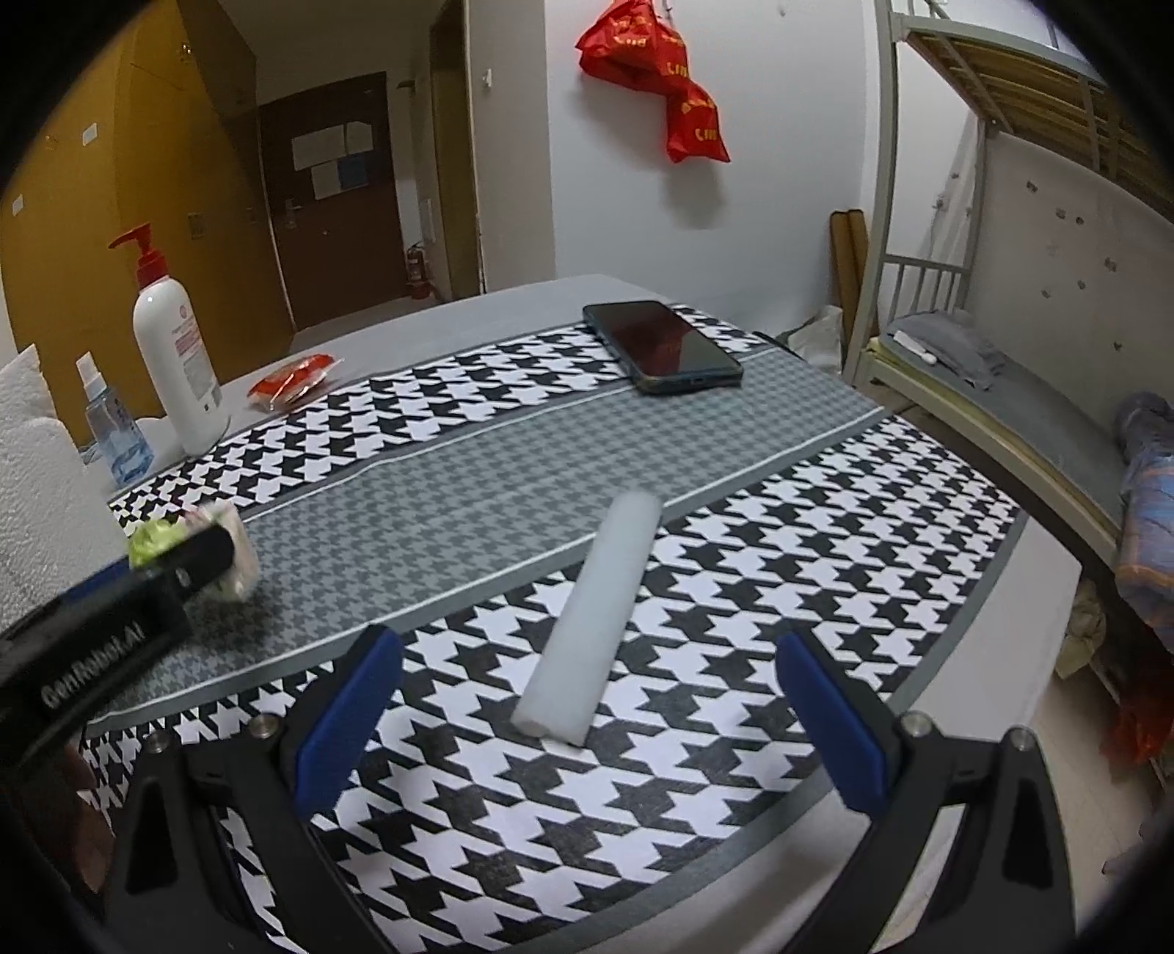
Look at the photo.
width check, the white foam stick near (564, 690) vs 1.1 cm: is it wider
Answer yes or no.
yes
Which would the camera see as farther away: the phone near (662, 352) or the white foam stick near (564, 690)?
the phone
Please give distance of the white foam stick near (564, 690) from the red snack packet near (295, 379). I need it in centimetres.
32 cm
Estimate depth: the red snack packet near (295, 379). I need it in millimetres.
293 mm
